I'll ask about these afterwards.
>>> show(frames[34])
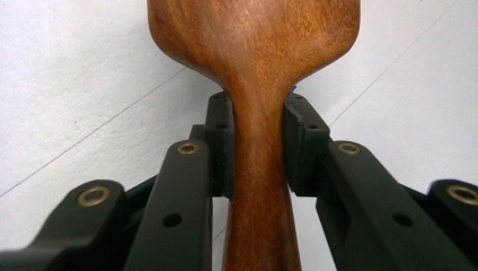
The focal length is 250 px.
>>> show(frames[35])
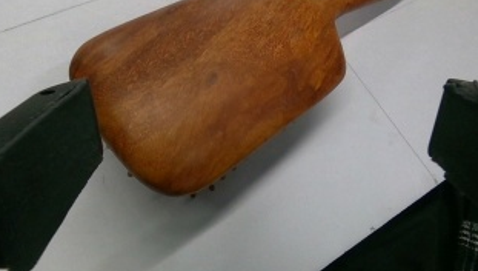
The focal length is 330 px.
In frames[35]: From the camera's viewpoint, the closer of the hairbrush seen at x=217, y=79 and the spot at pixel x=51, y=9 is the hairbrush seen at x=217, y=79.
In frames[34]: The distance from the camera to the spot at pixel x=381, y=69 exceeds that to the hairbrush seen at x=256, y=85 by 10 cm.
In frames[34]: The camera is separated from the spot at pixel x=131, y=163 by 14 cm.
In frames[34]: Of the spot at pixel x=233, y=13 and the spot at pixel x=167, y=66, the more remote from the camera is the spot at pixel x=167, y=66.
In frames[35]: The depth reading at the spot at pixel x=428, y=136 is 20 cm.
